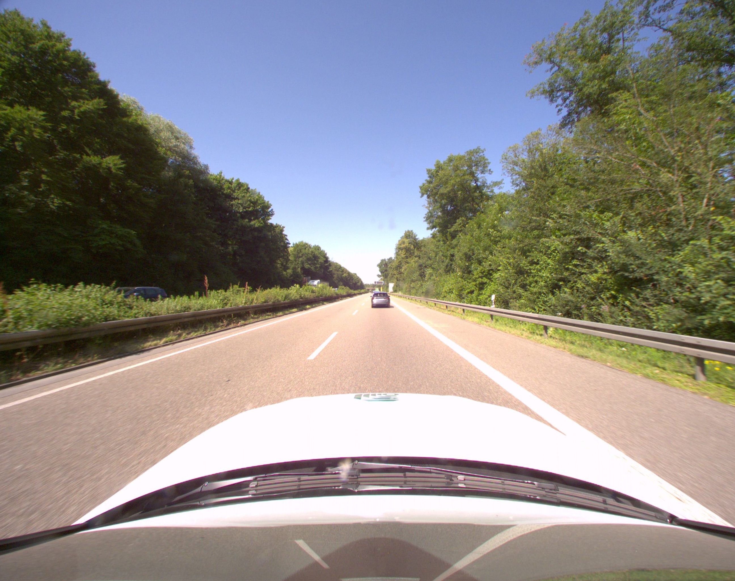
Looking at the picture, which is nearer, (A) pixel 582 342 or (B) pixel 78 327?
(B) pixel 78 327

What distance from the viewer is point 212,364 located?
19.0ft

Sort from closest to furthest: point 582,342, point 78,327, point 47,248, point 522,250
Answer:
point 78,327
point 582,342
point 522,250
point 47,248

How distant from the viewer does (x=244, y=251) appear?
160 ft

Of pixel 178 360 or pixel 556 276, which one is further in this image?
pixel 556 276

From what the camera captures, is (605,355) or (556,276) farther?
(556,276)

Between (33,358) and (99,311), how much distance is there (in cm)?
148

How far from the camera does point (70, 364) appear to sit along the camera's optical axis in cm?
562

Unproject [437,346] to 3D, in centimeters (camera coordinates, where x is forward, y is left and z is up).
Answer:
(736, -174, -153)

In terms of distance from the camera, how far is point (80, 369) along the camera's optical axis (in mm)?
5575

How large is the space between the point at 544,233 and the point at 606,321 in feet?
22.7

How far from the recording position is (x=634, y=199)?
31.5 feet

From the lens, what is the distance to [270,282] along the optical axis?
62.4 metres

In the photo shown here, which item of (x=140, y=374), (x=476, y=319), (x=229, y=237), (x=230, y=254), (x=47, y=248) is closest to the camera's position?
(x=140, y=374)

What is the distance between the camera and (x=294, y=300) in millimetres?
21774

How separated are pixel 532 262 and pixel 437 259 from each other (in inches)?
915

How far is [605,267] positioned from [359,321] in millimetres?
9674

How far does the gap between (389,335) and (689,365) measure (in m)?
6.78

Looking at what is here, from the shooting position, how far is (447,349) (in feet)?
22.9

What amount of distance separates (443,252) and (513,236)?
23.7 meters

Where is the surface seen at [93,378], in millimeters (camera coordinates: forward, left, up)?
(4918, 4998, -1582)

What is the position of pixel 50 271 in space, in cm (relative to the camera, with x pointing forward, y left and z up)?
(2053, 2402, 132)

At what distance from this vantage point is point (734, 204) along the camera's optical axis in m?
6.78
